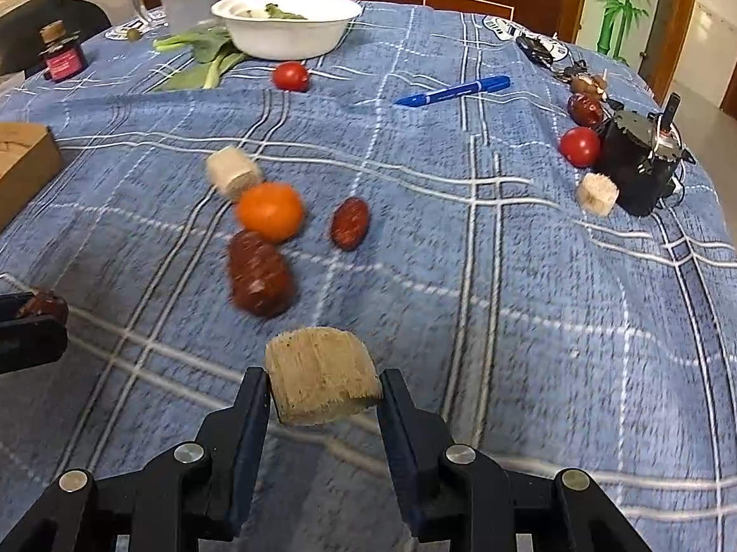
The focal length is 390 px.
> Does a 7 centimetres opening suffice to grasp the pale chunk across its width? Answer yes or no.
Yes.
> Estimate the camera's range to the pale chunk.
10.2 centimetres.
